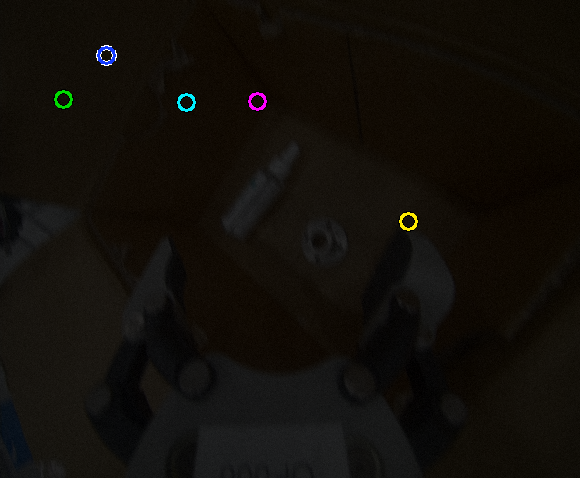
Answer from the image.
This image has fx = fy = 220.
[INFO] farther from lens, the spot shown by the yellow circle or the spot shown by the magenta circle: the spot shown by the magenta circle
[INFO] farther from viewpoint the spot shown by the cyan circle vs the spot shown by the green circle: the spot shown by the cyan circle
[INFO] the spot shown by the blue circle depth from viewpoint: 0.159 m
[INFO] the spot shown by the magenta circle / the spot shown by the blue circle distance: 0.169 m
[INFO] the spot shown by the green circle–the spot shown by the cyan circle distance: 0.101 m
